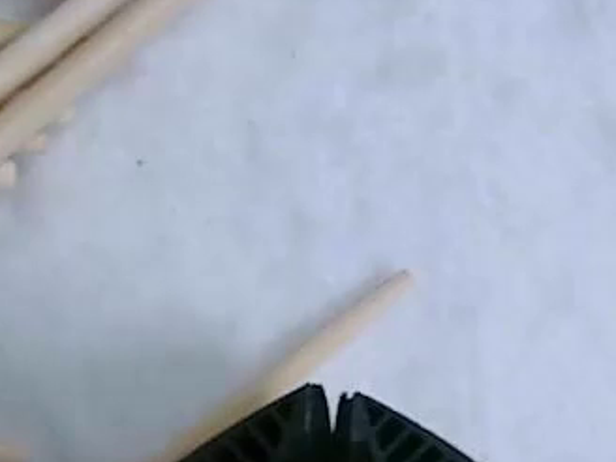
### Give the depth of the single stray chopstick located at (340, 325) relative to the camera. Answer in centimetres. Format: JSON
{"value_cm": 14.5}

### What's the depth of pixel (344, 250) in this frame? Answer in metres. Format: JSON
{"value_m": 0.149}

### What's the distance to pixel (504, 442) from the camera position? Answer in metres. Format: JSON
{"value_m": 0.149}

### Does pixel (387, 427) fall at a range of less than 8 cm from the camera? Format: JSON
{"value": false}

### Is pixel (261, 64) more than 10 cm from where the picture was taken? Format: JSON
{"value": true}

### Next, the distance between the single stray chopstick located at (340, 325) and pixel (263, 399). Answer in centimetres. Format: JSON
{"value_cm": 1.8}

